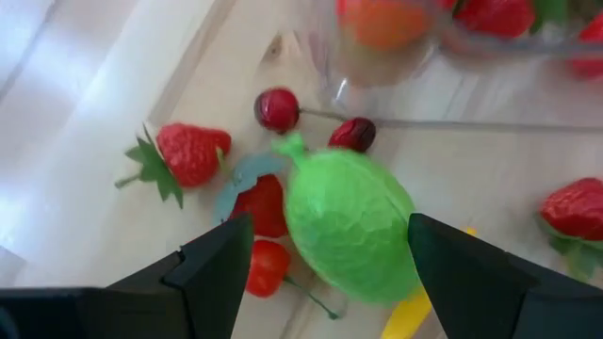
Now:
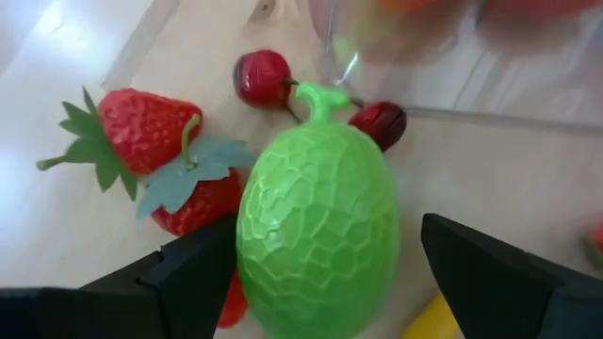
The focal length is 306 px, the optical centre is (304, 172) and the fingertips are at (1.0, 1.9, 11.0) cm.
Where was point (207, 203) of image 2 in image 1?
[254, 207]
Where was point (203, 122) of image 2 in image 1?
[231, 143]
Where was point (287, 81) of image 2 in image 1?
[297, 110]
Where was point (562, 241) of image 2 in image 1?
[519, 216]
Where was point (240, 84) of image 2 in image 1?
[261, 115]
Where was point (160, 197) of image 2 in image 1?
[219, 203]
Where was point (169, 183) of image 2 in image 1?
[222, 192]
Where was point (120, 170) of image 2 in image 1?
[174, 185]
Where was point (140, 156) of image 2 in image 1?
[191, 173]
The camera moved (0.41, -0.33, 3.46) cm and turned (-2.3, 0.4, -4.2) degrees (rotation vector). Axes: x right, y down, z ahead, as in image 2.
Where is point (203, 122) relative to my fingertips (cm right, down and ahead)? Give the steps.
Match in image 1: (231, 143)
Lens distortion: small
Corrected for the turn = (231, 143) rotated by (2.3, -0.4, 4.2) degrees = (231, 125)
Shift in x = 231 - 203 = 28 px
Pixels from centre = 231 - 304 = -73 px
Depth = (focal length × move right - pixels from centre × move ahead) / shift = (306 × 0.41 - (-73) × 3.46) / 28 = (125.46 - (-252.58)) / 28 = 378.04 / 28 = 13.5 cm
Right of the camera = (x - centre x) × depth / focal length = (203 - 304) × 13.5 / 306 = -4.5 cm
Down from the camera = (y - centre y) × depth / focal length = (122 - 172) × 13.5 / 306 = -2.2 cm
Offset = (right, down, depth) - fingertips = (-4.5, -2.2, 13.5) - (1.0, 1.9, 11.0) = (-5.5, -4.1, 2.5) cm
Is that point where the fingertips would close? no
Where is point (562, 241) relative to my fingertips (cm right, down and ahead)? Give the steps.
Match in image 1: (519, 216)
Lens distortion: small
Corrected for the turn = (519, 216) rotated by (2.3, -0.4, 4.2) degrees = (511, 219)
Shift in x = 511 - 562 = -51 px
Pixels from centre = 511 - 304 = 207 px
Depth = (focal length × move right - pixels from centre × move ahead) / shift = (306 × 0.41 - 207 × 3.46) / (-51) = (125.46 - 716.22) / (-51) = -590.76 / (-51) = 11.6 cm
Right of the camera ≈ 10.0 cm
Down from the camera ≈ 2.7 cm
Offset = (right, down, depth) - fingertips = (10.0, 2.7, 11.6) - (1.0, 1.9, 11.0) = (9.0, 0.8, 0.6) cm
Is that point where the fingertips would close? no
